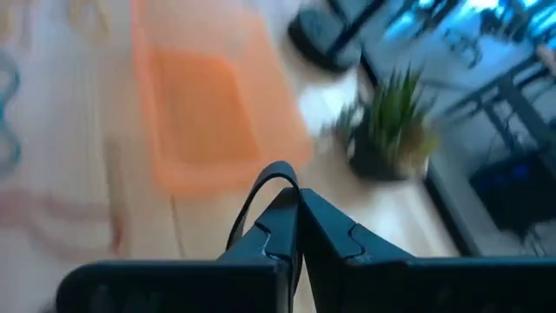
Could you check which is nearer to the camera, pixel (492, 233) or pixel (281, 206)?
Answer:
Pixel (281, 206)
What's the distance from my viewpoint to pixel (337, 263)?
Answer:
About 6.6 cm
Let me know the depth of pixel (451, 241).
Answer:
About 38.9 cm
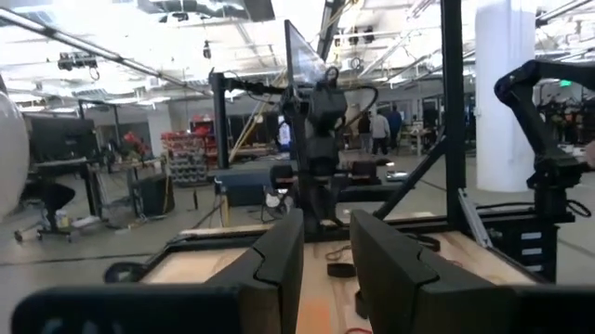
Could you check which is nearer to the camera, pixel (24, 235) or pixel (421, 132)?
Answer:
Pixel (24, 235)
What's the distance from my viewpoint to pixel (374, 16)?
Answer:
About 422.3 cm
Let me know the depth of pixel (29, 16).
Answer:
About 336.4 cm
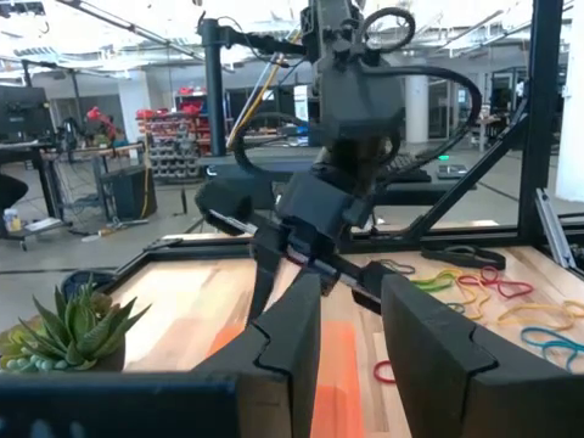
Could you check which is nearer to the camera, pixel (78, 223) or pixel (102, 62)?
Answer:
Pixel (78, 223)
What's the distance from my viewpoint to pixel (494, 239)?
Answer:
About 70.5 cm
Let me know the depth of pixel (155, 80).
Answer:
About 451.8 cm
